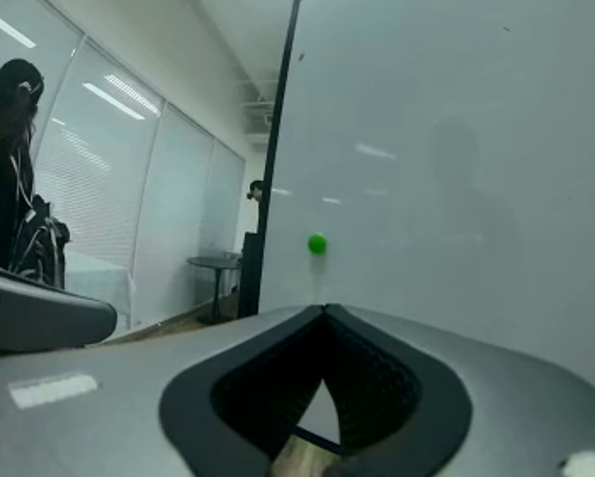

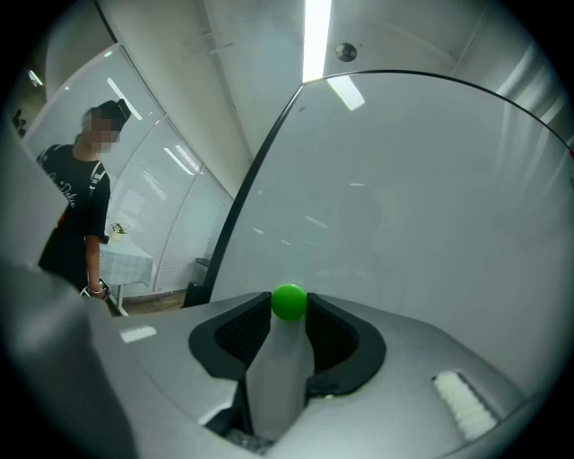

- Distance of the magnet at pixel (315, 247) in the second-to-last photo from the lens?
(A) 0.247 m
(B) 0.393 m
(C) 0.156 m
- B
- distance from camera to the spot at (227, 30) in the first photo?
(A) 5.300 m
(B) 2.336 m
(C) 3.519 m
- B
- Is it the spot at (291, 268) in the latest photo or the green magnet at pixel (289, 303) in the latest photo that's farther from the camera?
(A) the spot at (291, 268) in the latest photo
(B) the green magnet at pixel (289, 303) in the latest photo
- A
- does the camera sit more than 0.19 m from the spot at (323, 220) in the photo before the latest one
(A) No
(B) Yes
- B
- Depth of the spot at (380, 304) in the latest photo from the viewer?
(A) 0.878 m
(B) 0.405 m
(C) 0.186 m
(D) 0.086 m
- D
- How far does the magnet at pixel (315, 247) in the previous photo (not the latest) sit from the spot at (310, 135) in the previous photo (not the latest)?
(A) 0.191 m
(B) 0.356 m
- A
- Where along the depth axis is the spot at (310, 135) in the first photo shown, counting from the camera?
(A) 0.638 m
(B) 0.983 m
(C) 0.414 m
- C
